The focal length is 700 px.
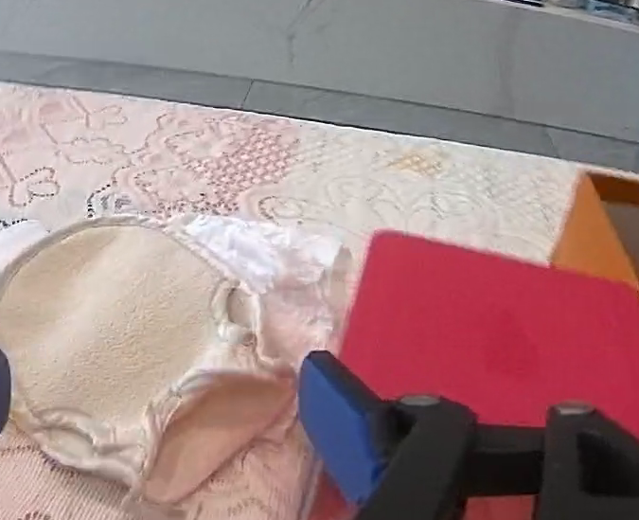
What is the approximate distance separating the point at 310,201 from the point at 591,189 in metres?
0.23

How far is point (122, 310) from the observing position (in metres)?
0.33

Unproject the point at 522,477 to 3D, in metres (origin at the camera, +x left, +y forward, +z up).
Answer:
(-0.027, 0.086, -0.028)

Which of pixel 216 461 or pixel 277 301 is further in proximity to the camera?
pixel 277 301

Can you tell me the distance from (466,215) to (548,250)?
69 millimetres

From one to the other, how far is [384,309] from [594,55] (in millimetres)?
1645

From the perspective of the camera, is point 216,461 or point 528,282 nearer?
point 528,282

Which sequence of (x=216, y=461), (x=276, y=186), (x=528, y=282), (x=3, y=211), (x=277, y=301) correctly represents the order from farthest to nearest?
(x=276, y=186) > (x=3, y=211) > (x=277, y=301) > (x=216, y=461) > (x=528, y=282)

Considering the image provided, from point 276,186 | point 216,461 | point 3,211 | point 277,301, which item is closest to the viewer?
point 216,461

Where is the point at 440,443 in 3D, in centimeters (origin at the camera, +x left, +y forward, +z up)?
(-1.6, 8.7, -2.3)

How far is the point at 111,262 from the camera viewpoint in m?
0.35

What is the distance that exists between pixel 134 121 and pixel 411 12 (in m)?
1.21

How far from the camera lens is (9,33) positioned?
67.98 inches

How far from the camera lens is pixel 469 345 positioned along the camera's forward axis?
0.23 m

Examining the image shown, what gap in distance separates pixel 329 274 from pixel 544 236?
0.22m

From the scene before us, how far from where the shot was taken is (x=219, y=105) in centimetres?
163.2

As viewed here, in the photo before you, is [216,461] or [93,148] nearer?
[216,461]

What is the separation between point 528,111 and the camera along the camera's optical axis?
1745 millimetres

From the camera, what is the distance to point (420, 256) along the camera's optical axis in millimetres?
270

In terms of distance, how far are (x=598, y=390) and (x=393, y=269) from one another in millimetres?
87

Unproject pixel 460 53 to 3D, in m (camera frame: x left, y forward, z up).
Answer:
(-0.362, 1.683, 0.493)

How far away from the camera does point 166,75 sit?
5.708ft

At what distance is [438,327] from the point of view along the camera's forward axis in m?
0.24
